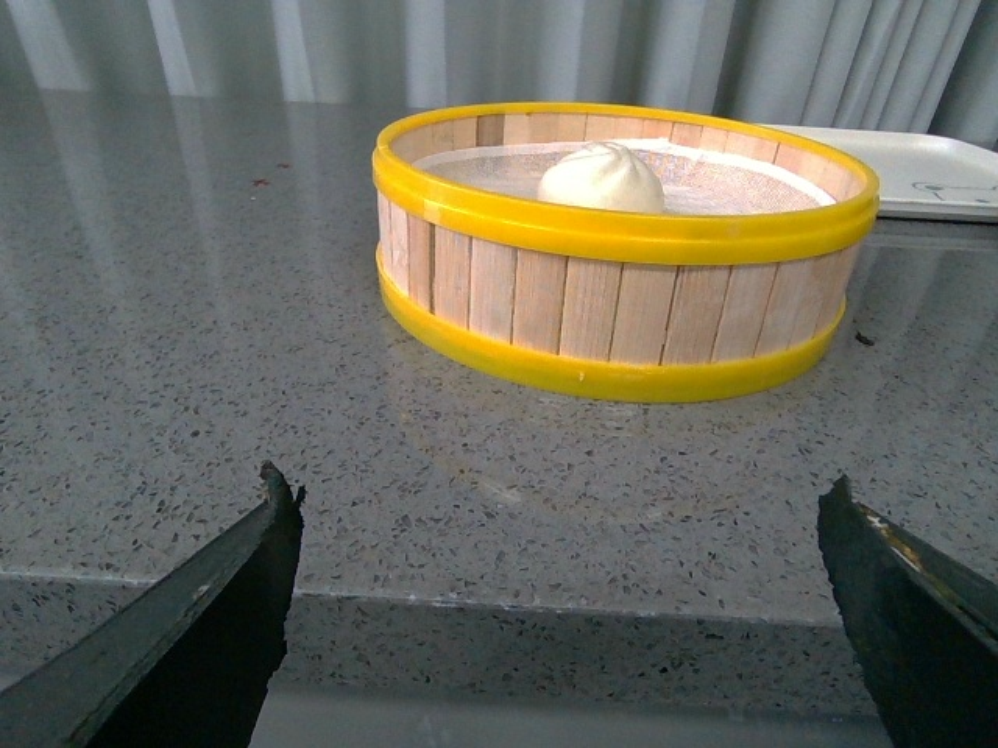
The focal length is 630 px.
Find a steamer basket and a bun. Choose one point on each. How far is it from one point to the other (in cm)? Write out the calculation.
Steamer basket: pixel (622, 306), depth ~ 20.6 cm
Bun: pixel (601, 175), depth ~ 26.9 cm
Difference across the image ~ 6.5 cm
Depth difference = 26.9 - 20.6 = 6.3 cm
Distance = sqrt(difference across the image**2 + depth difference**2) = sqrt(6.5**2 + 6.3**2) = 9.1 cm
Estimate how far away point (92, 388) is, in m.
0.22
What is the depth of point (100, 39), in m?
0.73
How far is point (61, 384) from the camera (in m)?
0.22
